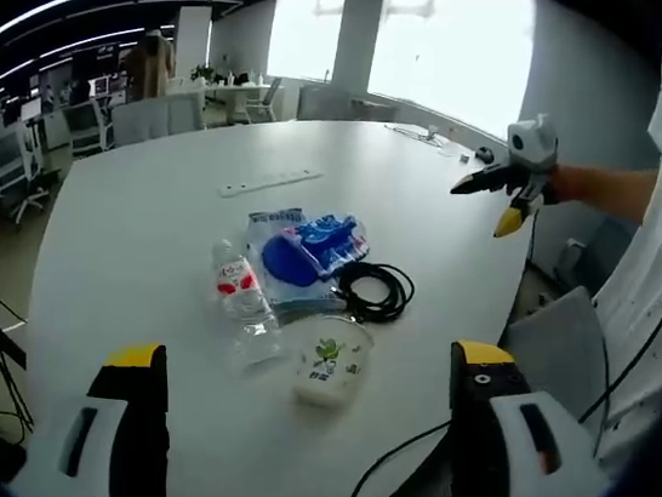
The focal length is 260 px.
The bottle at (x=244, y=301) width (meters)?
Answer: 0.047 meters
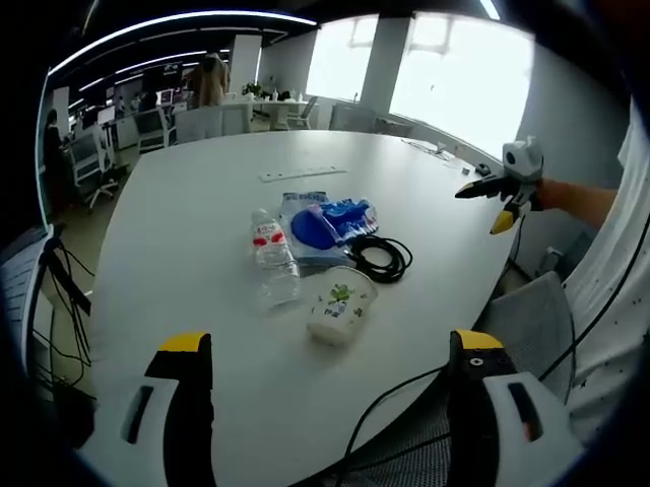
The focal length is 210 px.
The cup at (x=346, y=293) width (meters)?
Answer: 0.065 meters
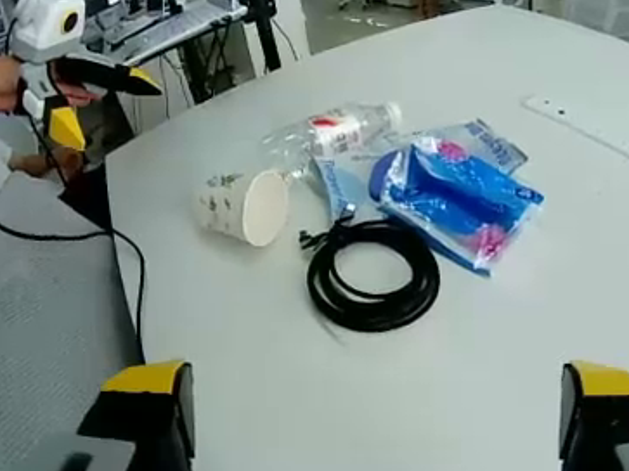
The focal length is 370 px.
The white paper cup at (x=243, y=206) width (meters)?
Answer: 0.065 meters
